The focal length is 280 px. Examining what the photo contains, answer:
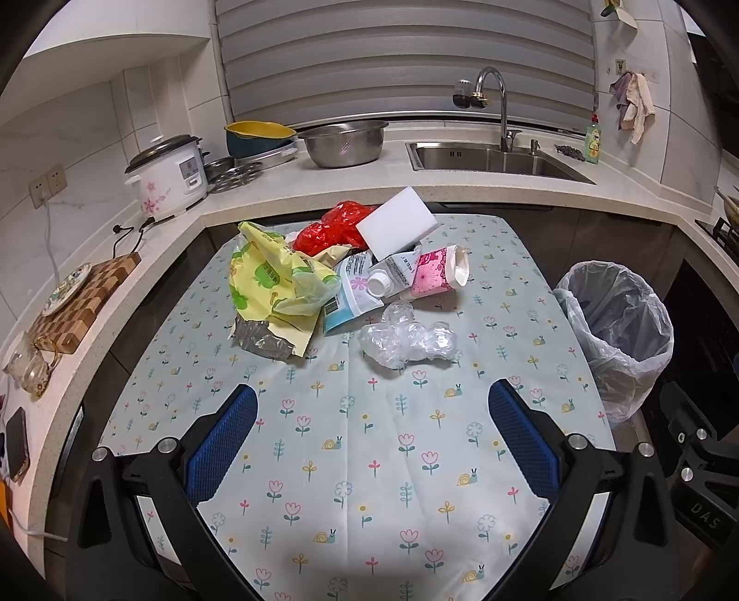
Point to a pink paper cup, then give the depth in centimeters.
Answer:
(439, 273), 34.7 centimeters

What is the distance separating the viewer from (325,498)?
0.696 feet

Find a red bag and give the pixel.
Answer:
(333,227)

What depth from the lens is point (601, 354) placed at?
0.28 m

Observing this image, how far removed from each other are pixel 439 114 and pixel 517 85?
15.16 inches

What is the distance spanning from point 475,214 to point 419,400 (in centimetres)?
46.8

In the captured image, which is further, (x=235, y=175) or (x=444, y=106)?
(x=444, y=106)

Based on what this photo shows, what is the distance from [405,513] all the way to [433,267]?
0.28 meters

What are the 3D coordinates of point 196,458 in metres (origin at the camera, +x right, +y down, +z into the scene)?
(-0.052, 0.047, 0.063)

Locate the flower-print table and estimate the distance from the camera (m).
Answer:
[370,439], 0.255 m

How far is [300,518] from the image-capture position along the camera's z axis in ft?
0.65

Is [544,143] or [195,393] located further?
[544,143]

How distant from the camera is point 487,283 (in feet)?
1.35

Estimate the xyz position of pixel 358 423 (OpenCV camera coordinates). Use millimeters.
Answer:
(-12, 125, 271)

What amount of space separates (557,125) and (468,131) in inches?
18.62

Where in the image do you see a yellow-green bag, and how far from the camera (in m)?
(268, 282), 0.357 m

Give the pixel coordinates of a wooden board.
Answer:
[83, 296]

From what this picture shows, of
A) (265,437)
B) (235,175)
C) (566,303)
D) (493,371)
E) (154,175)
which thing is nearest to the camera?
(265,437)

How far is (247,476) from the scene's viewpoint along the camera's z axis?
9.00 inches

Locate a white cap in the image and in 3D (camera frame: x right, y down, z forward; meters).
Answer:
(379, 284), at (0.011, -0.019, 0.341)

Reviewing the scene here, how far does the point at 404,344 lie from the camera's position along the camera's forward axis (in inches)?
11.70

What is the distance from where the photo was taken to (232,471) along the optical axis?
23.2cm

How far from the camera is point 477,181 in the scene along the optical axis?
0.58 metres
